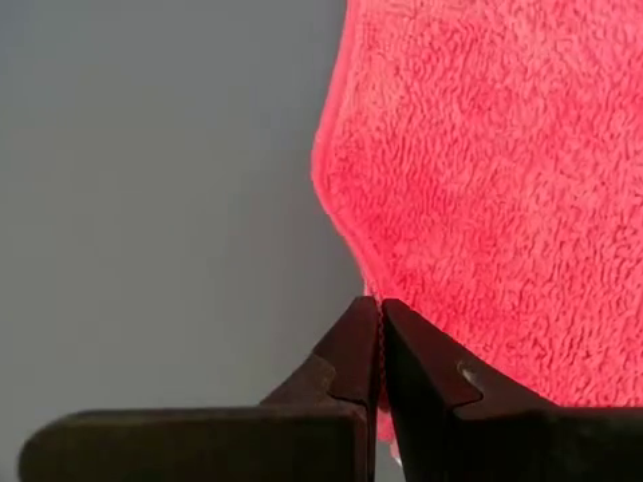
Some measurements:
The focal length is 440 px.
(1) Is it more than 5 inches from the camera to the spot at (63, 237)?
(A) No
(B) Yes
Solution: B
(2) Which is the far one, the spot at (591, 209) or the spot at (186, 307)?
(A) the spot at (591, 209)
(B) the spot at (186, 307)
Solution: B
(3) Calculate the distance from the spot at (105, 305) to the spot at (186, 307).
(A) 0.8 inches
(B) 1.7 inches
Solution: B
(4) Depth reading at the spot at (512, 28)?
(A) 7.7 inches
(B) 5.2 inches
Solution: B
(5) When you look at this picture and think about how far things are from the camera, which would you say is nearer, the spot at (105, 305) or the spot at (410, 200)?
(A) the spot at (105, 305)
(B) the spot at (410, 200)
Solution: B
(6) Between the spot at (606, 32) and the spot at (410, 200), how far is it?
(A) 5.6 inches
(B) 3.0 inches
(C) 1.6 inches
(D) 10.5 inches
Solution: B
